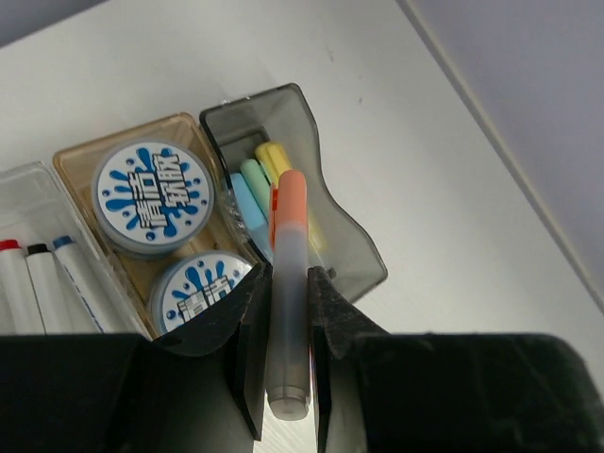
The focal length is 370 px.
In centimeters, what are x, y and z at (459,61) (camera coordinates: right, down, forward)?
(19.8, -21.8, 46.9)

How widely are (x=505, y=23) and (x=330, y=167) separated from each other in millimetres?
275

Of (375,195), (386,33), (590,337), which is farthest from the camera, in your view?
(590,337)

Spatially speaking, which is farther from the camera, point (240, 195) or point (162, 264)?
point (240, 195)

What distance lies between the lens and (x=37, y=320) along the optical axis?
0.221 m

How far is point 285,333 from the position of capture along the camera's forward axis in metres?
0.112

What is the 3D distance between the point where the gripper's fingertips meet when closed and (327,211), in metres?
0.152

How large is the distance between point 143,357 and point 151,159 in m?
0.186

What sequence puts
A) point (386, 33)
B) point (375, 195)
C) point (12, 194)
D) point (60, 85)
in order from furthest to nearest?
point (386, 33), point (375, 195), point (60, 85), point (12, 194)

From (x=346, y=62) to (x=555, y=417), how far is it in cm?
39.5

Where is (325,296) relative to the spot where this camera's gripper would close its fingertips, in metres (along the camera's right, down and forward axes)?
(0.012, 0.002, -0.045)

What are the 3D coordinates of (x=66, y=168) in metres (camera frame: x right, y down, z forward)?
(-0.124, -0.033, 0.190)

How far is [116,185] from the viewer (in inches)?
7.62

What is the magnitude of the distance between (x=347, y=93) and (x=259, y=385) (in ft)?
1.088

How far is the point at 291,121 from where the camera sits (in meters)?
0.283

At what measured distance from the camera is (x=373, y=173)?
37.0 cm

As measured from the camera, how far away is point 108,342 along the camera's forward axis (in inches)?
1.37

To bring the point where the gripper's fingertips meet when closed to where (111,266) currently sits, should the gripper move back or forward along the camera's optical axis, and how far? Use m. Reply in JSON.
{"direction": "forward", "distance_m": 0.055}

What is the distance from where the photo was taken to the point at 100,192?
190 millimetres

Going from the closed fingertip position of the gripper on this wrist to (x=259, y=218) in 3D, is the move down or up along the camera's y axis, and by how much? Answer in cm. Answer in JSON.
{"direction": "up", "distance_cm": 2.6}

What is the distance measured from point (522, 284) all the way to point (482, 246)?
0.082 meters

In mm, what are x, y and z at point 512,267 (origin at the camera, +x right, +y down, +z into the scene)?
(256, 44, 450)

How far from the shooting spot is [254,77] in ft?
1.062

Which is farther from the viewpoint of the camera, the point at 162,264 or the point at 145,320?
the point at 162,264

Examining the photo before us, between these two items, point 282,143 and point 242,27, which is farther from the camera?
point 242,27

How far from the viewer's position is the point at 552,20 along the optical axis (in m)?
0.384

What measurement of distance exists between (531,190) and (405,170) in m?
0.244
